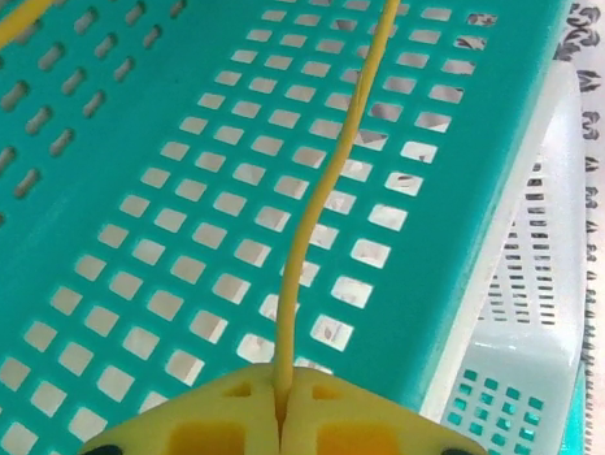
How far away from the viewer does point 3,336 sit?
126 mm

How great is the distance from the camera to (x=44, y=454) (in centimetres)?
10.9

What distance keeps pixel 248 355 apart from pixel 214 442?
0.137 ft

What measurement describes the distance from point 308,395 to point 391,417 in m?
0.013

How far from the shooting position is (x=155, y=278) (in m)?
0.128

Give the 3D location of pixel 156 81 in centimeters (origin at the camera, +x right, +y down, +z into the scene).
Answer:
(-4.6, -4.6, 15.8)

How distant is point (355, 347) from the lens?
0.109m

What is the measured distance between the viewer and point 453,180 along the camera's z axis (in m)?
0.124

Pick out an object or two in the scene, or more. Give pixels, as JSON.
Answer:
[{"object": "yellow cable", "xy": [330, 168]}]

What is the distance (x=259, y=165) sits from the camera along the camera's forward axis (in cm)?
14.0

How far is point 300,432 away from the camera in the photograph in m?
0.069

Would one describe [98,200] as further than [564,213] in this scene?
No

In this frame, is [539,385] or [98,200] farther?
[539,385]

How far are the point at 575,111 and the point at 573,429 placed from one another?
0.384 m

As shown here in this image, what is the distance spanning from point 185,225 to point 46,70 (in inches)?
2.22

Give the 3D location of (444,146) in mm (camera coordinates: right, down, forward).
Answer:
(36, -20, 129)

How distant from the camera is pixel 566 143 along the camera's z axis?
20.8 cm

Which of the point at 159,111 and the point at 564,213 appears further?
the point at 564,213
